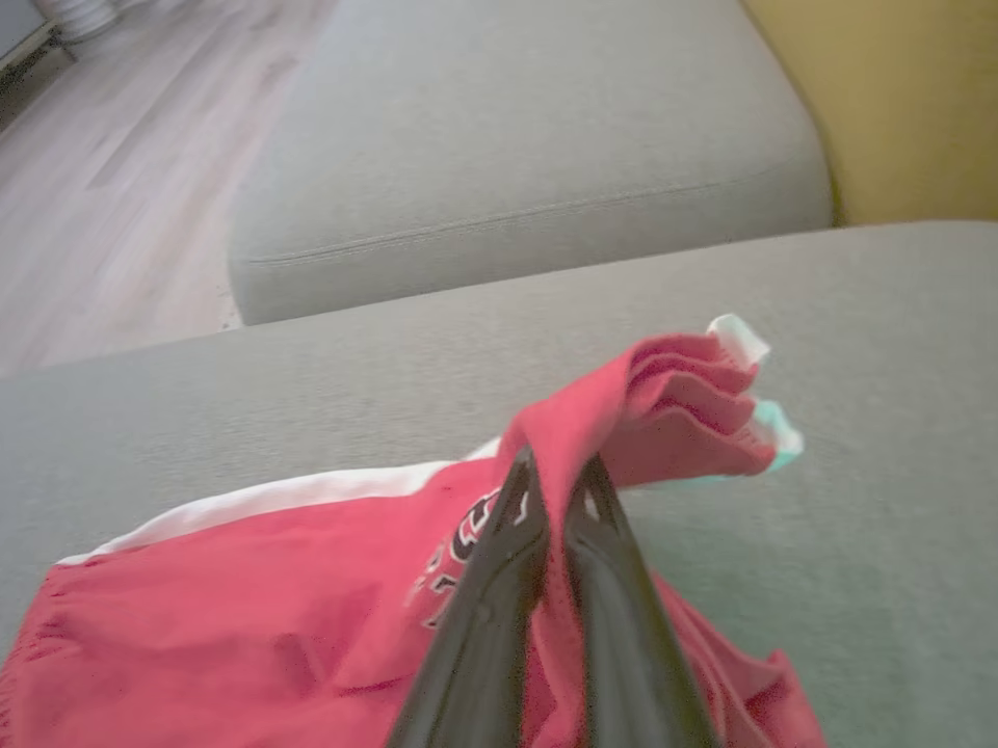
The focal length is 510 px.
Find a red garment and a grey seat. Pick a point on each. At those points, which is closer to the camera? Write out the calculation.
Red garment: at (232, 632), depth ≈ 16.6 cm
Grey seat: at (514, 138), depth ≈ 43.2 cm
Compare the depths: 16.6 < 43.2
Closer: red garment
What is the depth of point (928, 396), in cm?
22.2
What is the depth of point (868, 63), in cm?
38.8
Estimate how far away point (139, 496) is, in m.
0.256
